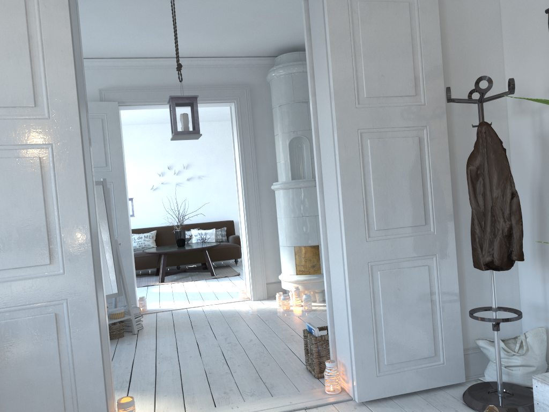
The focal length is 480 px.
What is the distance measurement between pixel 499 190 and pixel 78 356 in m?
2.16

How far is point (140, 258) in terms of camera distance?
819cm

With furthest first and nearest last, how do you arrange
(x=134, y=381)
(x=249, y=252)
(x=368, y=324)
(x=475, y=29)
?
1. (x=249, y=252)
2. (x=134, y=381)
3. (x=475, y=29)
4. (x=368, y=324)

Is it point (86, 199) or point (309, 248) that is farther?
point (309, 248)

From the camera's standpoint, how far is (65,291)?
220 centimetres

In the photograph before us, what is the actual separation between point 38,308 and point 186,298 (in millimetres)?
3961

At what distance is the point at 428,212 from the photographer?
2661 millimetres

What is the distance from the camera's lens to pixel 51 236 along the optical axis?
2.18 meters

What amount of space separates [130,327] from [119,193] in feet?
4.77

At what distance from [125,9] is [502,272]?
3463 mm

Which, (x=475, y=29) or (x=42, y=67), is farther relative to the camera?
(x=475, y=29)

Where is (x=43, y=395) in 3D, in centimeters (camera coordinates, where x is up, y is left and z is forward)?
(-82, 105, 216)

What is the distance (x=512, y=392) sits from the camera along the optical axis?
2.49 m

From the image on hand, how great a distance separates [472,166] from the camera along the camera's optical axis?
7.76 ft

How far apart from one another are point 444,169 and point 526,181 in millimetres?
526

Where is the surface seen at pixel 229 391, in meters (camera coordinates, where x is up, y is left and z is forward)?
(-1.08, 0.27, 2.91)

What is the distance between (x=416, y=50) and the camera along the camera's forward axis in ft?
8.64

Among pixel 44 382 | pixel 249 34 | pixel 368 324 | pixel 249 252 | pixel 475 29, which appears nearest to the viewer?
pixel 44 382

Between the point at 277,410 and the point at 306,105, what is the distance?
11.2 ft

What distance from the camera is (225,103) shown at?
5503 millimetres

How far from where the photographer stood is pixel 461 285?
280cm

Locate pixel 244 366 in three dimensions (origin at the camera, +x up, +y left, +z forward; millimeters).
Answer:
(-1064, 212, 3330)

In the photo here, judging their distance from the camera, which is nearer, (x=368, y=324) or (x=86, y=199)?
(x=86, y=199)
